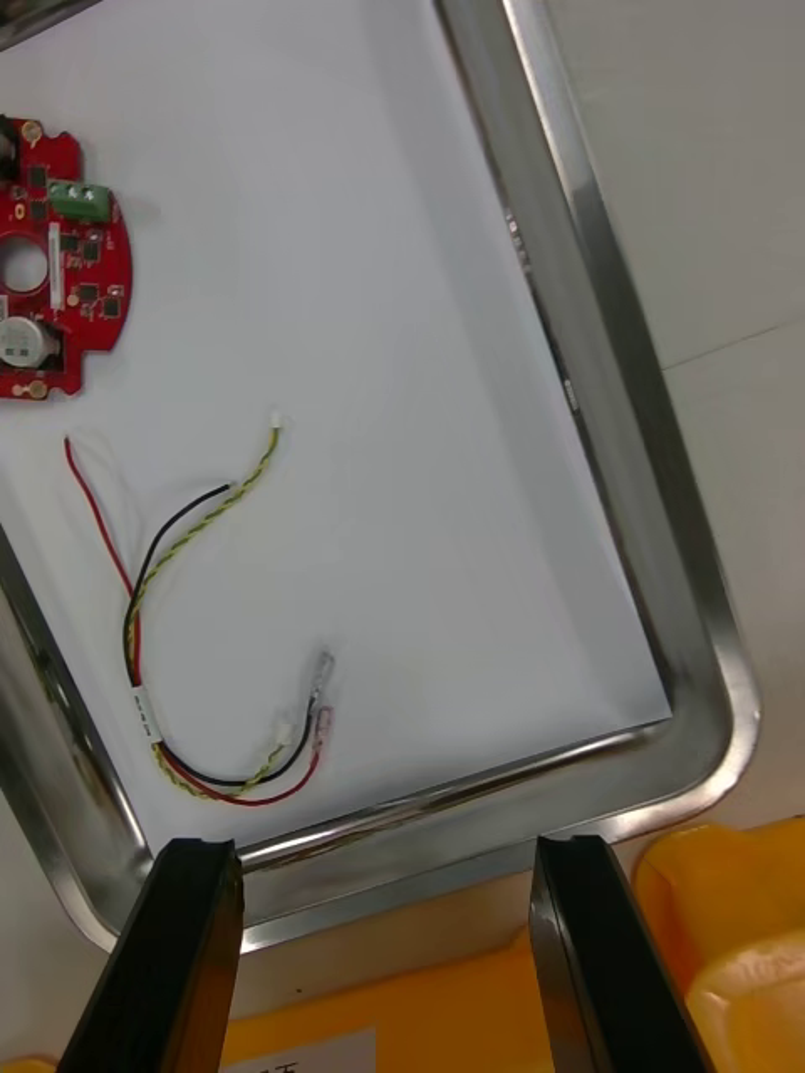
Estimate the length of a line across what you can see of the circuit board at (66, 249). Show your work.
Real size ≈ 8.6 cm
Opposite edges: (66, 133), (66, 393)
Size in the image = 393 - 133 = 260 px
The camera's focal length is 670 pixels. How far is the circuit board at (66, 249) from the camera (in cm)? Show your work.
Distance = focal length · real size / size in the image = 670 · 8.6 / 260 = 22.2 cm
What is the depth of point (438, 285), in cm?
22.6
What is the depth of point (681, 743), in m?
0.234
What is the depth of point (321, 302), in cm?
22.8
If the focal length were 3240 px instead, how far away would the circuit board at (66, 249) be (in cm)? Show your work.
Distance = focal length · real size / size in the image = 3240 · 8.6 / 260 = 107.2 cm
